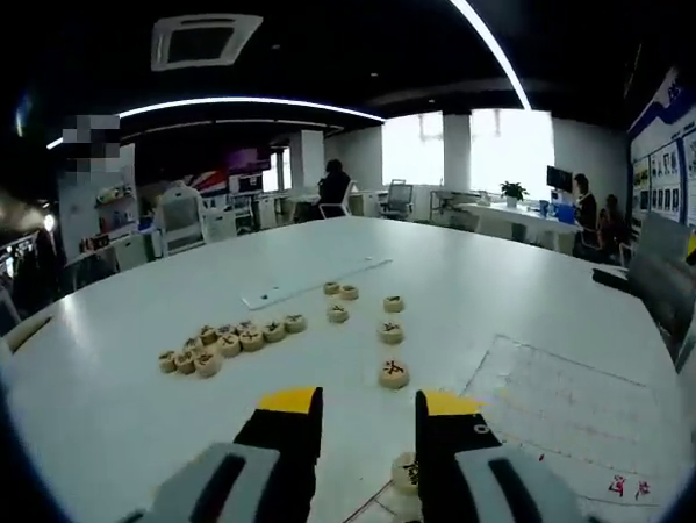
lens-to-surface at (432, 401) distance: 0.08 meters
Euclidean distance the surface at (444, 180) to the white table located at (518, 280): 4.90 meters
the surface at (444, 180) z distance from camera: 4.64 meters
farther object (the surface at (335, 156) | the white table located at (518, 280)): the surface at (335, 156)
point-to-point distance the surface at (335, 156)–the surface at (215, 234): 5.08 meters
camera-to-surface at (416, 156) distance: 4.97 meters
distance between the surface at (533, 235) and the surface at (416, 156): 3.04 meters
